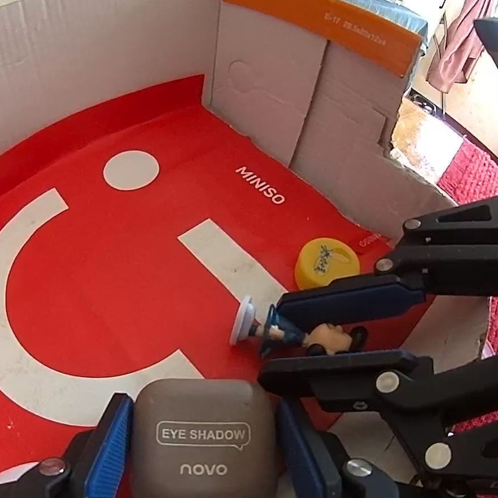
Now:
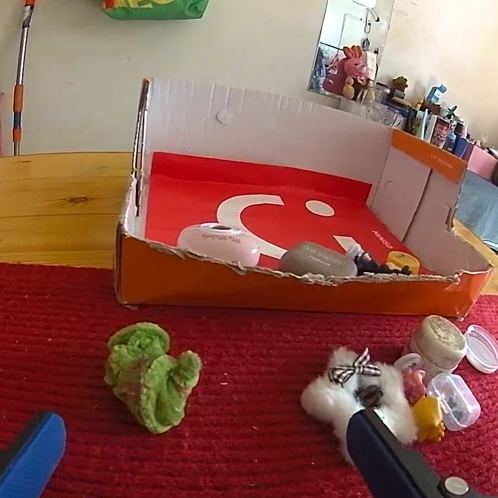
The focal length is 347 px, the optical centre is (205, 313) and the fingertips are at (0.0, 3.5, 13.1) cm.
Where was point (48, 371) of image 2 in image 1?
out of view
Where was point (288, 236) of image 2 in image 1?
[103, 321]
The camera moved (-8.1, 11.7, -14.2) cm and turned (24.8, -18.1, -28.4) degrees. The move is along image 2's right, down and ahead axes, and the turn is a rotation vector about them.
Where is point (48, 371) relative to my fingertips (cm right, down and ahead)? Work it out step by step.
Match in image 1: out of view, so can't triangulate
Estimated depth ≈ 15.1 cm
Right of the camera ≈ -7.4 cm
Down from the camera ≈ 2.7 cm
From the fingertips = (right, down, depth) − fingertips = (-7.4, 2.7, 15.1) − (0.0, 3.5, 13.1) = (-7.4, -0.8, 2.0) cm
If I closed now, would that point be between the fingertips? no
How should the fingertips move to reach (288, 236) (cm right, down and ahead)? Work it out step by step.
Match in image 1: (103, 321)
Lens distortion: small
With the camera's turn undone = (103, 321) rotated by (-24.8, 18.1, 28.4) degrees = (179, 447)
Shift in y = 447 − 236 = 211 px
Pixels from centre = 447 − 313 = 134 px
Depth = (focal length × move down − pixels from centre × move ahead) / shift = (347 × 11.7 − 134 × (-14.2)) / 211 = (4059.9 − (-1902.8)) / 211 = 5962.7 / 211 = 28.3 cm
Right of the camera ≈ 7.1 cm
Down from the camera ≈ -6.6 cm
From the fingertips = (right, down, depth) − fingertips = (7.1, -6.6, 28.3) − (0.0, 3.5, 13.1) = (7.1, -10.1, 15.2) cm
If I closed now, would that point be between the fingertips? no
